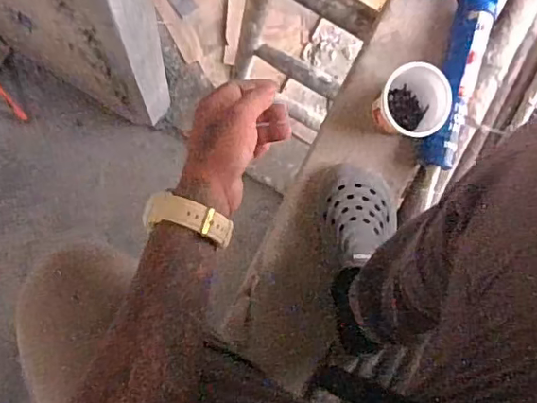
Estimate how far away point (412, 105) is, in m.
0.72
